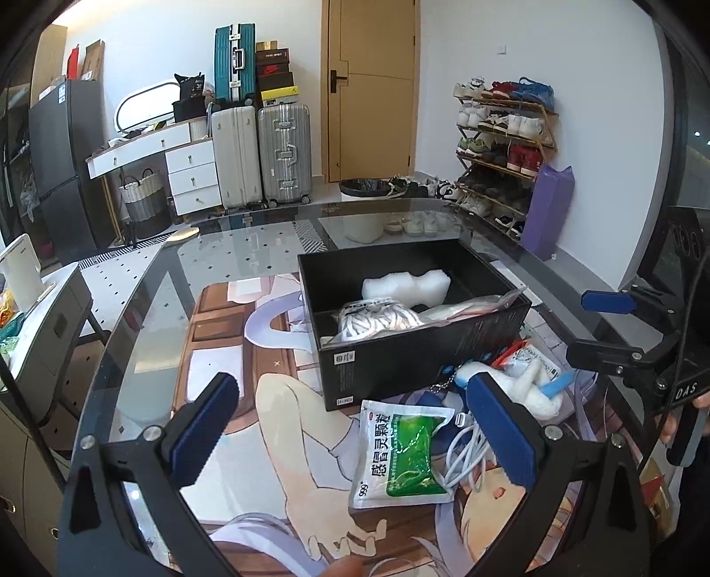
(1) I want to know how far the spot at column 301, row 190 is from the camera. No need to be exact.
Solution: about 181 centimetres
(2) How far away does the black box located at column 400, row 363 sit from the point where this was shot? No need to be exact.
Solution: about 18 centimetres
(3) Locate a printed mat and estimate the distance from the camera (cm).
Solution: column 274, row 444, 17 centimetres
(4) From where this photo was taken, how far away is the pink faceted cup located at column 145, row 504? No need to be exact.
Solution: I can't find the pink faceted cup in this picture.
